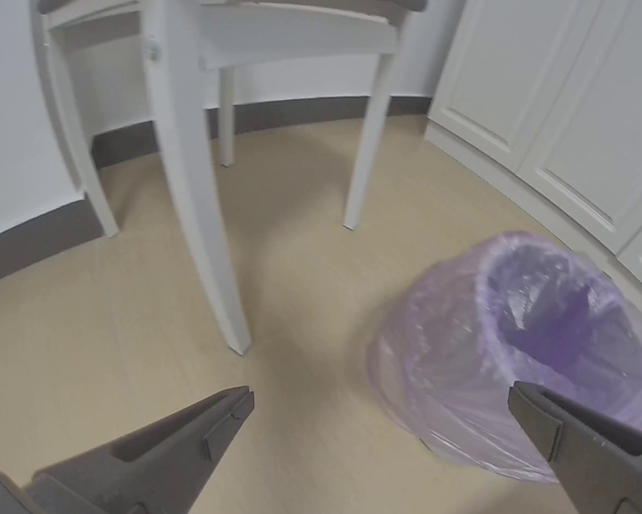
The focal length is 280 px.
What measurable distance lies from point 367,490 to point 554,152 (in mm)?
902

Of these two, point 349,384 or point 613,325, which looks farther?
point 349,384

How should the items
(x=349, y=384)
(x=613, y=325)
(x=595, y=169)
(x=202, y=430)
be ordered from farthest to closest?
1. (x=595, y=169)
2. (x=349, y=384)
3. (x=613, y=325)
4. (x=202, y=430)

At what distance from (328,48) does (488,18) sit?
2.647ft

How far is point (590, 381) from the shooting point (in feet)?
0.707

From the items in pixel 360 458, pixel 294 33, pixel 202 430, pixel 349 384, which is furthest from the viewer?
pixel 349 384

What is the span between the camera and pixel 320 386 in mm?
374

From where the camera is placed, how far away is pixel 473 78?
0.721 meters

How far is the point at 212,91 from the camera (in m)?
0.698

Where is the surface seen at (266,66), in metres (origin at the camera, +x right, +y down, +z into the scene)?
(-0.179, -0.554, 0.734)

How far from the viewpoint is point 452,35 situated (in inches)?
36.48

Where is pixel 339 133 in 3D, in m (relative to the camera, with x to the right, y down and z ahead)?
(0.055, -0.420, 0.913)

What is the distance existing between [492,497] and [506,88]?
0.984m

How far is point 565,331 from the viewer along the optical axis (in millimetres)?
264

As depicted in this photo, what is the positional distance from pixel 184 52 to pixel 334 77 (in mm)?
889

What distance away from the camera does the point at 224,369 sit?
1.235 feet

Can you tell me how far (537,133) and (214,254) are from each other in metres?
0.879

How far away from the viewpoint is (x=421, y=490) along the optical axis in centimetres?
27.9

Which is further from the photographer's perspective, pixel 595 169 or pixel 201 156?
pixel 595 169

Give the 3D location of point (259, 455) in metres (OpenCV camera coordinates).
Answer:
(-0.084, 0.242, 0.307)

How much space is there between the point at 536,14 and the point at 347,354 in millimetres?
979

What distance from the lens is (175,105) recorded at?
14.8 centimetres

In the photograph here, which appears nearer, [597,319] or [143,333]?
[597,319]
